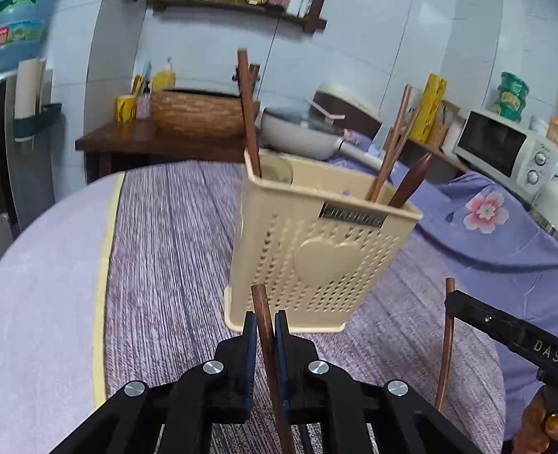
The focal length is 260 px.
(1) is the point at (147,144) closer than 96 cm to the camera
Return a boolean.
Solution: True
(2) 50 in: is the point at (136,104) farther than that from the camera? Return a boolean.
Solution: False
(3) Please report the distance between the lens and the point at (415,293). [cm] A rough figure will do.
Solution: ~36 cm.
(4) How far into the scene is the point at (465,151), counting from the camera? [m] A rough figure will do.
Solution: ~0.83 m.
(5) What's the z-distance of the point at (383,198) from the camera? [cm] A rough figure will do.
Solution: ~24 cm.
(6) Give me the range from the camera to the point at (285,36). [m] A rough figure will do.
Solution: ~0.91 m.
